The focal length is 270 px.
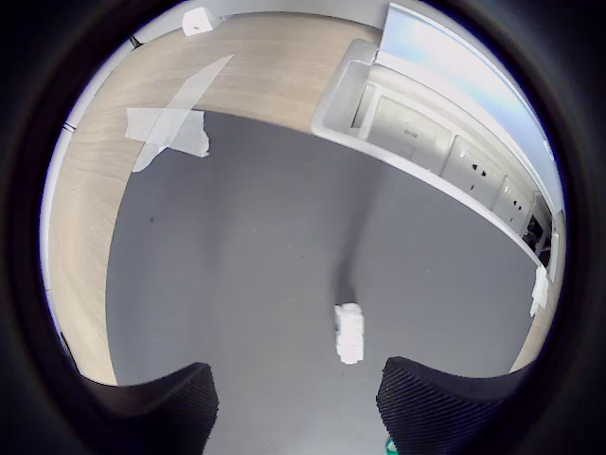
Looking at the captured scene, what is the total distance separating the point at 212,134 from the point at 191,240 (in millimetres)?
65

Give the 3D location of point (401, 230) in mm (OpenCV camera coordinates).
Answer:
(50, -2, 134)

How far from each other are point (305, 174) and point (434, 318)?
0.109 m

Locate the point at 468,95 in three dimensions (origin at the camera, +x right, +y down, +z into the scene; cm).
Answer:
(13.4, -11.6, 13.5)

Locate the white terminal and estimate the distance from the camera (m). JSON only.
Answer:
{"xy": [349, 332], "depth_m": 0.114}

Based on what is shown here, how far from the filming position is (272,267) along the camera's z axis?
136 millimetres

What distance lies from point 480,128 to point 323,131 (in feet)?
0.508

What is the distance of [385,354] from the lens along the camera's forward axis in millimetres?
130

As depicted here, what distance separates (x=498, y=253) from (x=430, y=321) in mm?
71

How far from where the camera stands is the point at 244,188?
0.139m

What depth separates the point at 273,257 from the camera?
13.6cm

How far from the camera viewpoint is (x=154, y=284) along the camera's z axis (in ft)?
0.451

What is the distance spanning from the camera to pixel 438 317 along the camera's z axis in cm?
13.0

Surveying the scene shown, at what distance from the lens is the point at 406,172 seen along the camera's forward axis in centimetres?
13.6

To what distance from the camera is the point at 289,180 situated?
13.9cm
